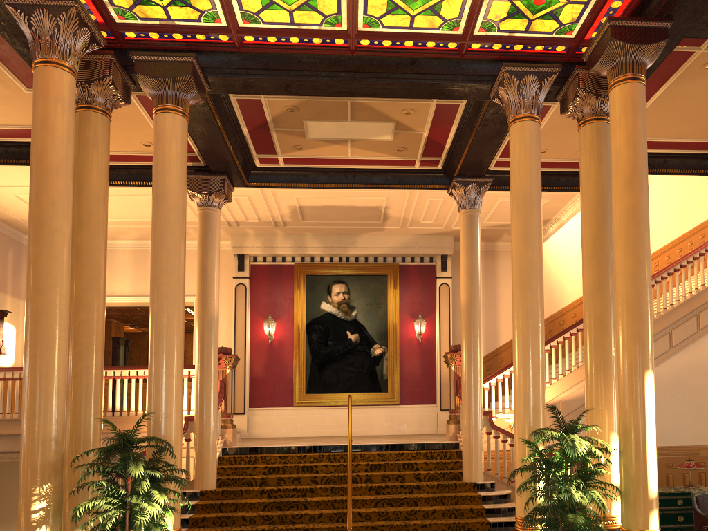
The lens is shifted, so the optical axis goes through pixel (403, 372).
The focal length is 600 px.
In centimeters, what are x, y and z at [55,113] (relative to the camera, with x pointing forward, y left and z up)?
(553, 321, 238)

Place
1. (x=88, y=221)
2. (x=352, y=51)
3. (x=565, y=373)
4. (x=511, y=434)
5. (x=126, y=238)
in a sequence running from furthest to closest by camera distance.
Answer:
1. (x=126, y=238)
2. (x=565, y=373)
3. (x=511, y=434)
4. (x=352, y=51)
5. (x=88, y=221)

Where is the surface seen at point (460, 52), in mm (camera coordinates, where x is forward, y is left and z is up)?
(6832, -617, 3641)

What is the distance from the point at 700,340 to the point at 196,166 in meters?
9.73

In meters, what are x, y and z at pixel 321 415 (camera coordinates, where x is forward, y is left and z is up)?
(14.35, 1.90, -1.03)

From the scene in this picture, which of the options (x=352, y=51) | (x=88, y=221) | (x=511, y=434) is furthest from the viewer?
(x=511, y=434)

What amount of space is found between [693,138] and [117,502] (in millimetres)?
9302

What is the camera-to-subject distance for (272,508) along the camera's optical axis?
9.02 metres

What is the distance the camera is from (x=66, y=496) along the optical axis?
20.0ft

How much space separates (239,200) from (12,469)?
7.89 m

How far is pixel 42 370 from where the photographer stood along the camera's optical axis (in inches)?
211

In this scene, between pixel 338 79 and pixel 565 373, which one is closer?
pixel 338 79

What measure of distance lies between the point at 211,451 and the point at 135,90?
5099 millimetres

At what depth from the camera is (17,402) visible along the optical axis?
10.4 m

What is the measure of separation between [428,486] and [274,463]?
2685 mm

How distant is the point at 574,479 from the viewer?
587cm

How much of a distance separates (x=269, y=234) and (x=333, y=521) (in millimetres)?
7945

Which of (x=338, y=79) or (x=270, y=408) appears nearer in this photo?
(x=338, y=79)

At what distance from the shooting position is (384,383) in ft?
47.7

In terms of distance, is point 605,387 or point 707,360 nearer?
point 605,387

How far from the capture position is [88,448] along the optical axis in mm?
6170

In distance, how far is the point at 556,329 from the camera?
15.2 m

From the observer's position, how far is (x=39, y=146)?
5.48 m
